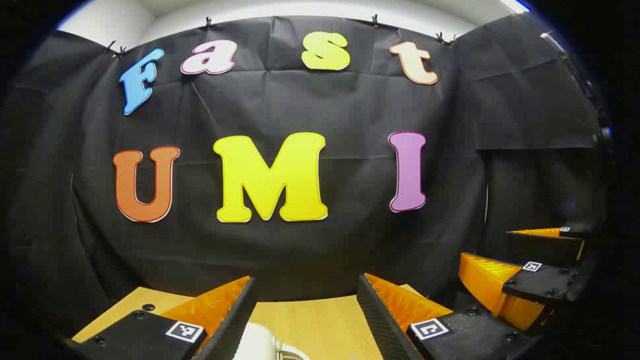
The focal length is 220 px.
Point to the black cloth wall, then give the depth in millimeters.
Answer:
(298, 246), 589 millimeters

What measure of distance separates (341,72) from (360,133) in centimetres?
26.6

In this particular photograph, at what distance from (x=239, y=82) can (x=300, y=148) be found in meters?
0.345

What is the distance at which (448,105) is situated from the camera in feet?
2.249

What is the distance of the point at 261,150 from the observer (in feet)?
1.939

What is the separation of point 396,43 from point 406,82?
0.259 m

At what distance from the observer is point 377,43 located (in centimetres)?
67.8

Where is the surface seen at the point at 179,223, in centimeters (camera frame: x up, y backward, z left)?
(-15.3, -54.1, 44.4)

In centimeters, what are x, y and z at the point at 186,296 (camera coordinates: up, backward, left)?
(-47.0, -52.1, 47.3)

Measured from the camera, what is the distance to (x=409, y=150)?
65.3cm

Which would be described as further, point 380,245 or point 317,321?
point 380,245

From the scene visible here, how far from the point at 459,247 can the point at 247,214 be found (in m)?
0.798

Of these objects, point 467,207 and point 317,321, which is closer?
point 317,321

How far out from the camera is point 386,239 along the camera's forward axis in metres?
0.639

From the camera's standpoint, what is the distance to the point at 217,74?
587mm

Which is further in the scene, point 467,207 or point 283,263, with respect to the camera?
point 467,207

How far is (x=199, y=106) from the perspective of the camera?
0.574 m

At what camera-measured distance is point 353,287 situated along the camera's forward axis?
0.621 meters
